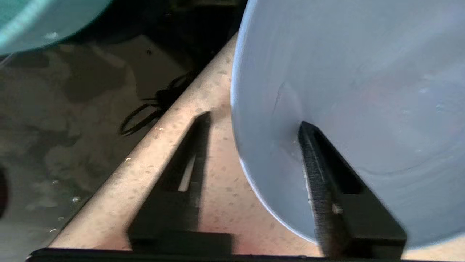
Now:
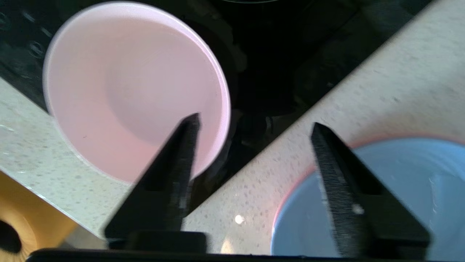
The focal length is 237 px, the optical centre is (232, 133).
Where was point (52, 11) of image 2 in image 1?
out of view
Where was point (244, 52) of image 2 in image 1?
out of view
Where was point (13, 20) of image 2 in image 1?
out of view
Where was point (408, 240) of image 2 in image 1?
on the gripper
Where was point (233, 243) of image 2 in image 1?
out of view
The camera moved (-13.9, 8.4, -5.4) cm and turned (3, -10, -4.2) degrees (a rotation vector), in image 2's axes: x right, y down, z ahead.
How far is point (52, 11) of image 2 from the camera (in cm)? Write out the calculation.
Match in image 1: out of view, so can't triangulate
Depth ≈ 19.2 cm
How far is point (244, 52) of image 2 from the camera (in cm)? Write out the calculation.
Match in image 1: out of view, so can't triangulate
Depth ≈ 18.8 cm
